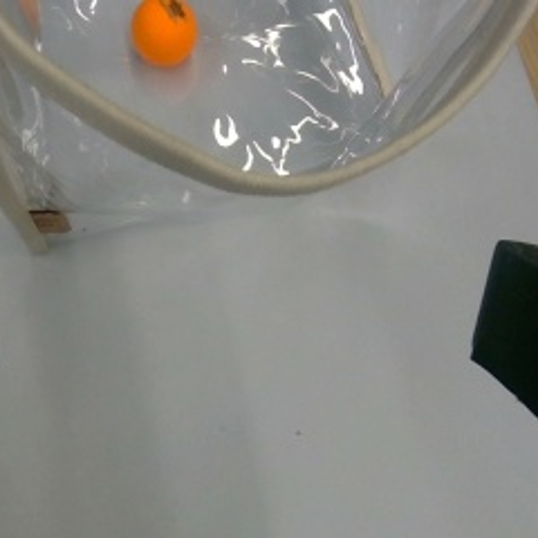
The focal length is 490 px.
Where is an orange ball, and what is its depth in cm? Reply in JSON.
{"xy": [164, 30], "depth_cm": 30.0}
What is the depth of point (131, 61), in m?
0.32
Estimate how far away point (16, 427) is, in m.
0.29
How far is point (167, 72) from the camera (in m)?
0.32
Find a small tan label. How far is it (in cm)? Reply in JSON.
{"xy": [52, 223], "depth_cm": 26.7}
